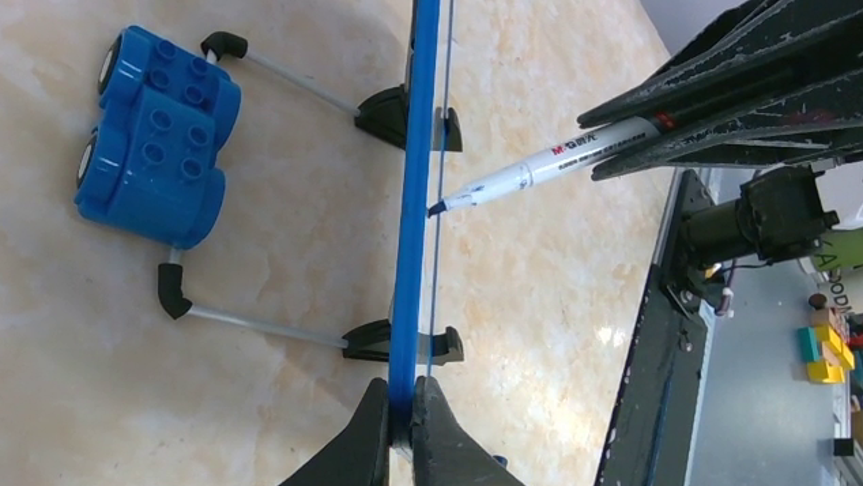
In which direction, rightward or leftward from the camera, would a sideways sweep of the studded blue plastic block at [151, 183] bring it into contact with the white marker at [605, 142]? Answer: rightward
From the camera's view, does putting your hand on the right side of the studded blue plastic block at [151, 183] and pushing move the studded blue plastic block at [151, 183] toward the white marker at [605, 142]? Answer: no
